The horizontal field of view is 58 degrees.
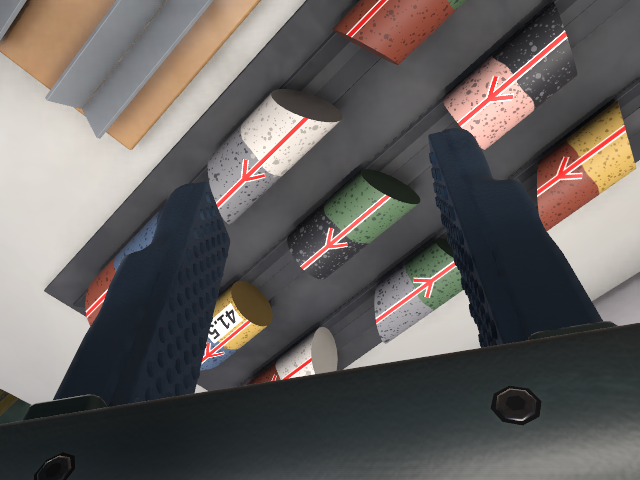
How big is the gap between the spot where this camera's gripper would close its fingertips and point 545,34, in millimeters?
236

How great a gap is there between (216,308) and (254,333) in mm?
35

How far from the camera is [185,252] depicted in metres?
0.125

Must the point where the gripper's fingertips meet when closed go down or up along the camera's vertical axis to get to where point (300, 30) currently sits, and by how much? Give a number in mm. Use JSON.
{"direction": "up", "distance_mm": 116}

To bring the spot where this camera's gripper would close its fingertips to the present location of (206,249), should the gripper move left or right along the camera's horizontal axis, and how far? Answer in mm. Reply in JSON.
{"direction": "left", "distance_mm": 28}

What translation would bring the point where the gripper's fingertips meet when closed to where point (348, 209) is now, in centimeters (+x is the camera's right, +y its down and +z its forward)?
(1.8, -0.7, 23.4)

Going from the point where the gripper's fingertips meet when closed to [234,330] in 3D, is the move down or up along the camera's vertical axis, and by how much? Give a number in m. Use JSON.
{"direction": "down", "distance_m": 0.082}

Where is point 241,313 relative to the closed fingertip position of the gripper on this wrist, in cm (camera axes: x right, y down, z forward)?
(-6.0, 6.8, 28.1)

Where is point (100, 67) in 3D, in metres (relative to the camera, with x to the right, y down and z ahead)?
(-0.134, -0.106, 0.355)

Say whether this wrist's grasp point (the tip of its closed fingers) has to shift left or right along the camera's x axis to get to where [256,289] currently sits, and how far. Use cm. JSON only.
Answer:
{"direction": "left", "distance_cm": 5.2}

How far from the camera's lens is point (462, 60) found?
0.368m

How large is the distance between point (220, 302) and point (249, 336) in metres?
0.035

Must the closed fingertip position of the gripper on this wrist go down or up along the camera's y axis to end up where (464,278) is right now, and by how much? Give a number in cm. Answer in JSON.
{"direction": "down", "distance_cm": 2.1}

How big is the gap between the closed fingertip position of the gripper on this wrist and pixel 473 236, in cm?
5.6

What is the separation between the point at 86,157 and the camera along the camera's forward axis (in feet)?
1.350

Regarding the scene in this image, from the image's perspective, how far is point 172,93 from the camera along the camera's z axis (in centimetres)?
37.3

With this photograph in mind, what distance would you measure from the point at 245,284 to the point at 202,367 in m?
0.075

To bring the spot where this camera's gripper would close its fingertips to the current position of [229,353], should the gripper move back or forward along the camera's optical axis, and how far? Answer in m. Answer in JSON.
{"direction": "forward", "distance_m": 0.307}

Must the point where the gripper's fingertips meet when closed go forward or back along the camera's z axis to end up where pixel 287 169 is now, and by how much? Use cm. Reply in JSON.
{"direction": "forward", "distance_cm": 22.3}

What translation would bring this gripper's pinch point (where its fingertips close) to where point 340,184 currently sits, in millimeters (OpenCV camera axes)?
(14, -27, 266)
